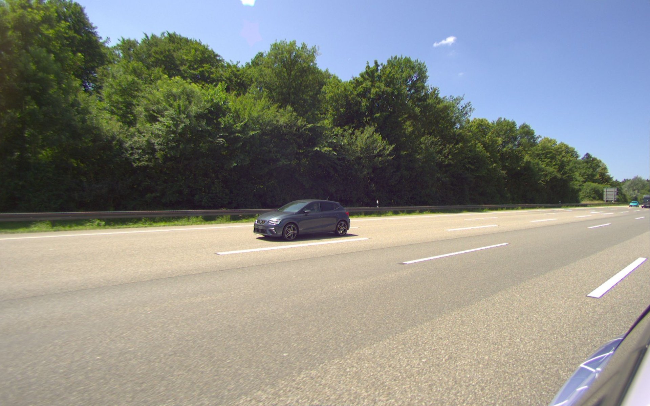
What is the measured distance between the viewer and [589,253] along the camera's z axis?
940 cm

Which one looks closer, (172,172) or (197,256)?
(197,256)

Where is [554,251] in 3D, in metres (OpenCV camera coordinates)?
(6.79, 1.47, 9.77)

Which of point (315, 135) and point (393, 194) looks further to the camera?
point (393, 194)

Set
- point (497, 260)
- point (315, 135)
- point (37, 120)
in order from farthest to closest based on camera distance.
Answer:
point (315, 135) > point (37, 120) > point (497, 260)

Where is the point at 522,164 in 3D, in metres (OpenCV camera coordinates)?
(35.63, -5.80, 59.28)

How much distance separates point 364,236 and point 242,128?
47.5ft

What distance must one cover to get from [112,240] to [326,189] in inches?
894

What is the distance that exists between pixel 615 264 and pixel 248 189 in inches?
861

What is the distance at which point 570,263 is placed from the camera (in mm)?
8061

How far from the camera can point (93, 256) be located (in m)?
8.37

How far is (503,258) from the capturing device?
339 inches

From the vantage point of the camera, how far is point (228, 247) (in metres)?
9.93

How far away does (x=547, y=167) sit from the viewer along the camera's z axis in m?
70.5

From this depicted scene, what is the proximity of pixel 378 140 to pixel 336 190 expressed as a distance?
6623 millimetres

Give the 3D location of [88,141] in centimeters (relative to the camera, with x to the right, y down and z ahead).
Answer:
(-1331, -320, 1928)

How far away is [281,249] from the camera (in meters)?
9.77

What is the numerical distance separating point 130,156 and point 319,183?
1559 cm

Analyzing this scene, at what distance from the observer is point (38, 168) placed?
737 inches

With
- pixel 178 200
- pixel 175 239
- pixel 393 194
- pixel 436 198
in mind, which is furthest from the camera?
pixel 436 198

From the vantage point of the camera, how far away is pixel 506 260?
27.1 feet

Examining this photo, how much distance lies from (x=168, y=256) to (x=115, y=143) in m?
16.7
